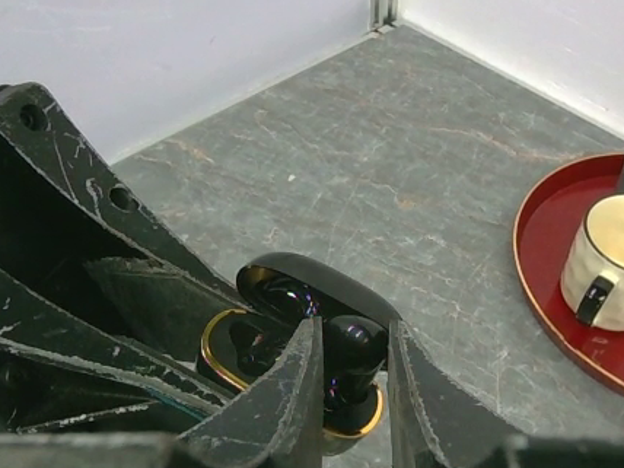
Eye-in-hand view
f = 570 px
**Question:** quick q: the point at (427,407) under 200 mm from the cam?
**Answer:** yes

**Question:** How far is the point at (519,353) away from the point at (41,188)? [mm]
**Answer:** 400

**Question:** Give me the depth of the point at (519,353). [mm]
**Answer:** 461

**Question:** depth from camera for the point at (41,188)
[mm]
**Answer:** 173

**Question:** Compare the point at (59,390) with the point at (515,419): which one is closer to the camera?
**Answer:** point at (59,390)

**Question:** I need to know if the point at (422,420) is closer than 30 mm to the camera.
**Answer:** no

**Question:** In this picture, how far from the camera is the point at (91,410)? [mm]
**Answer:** 166

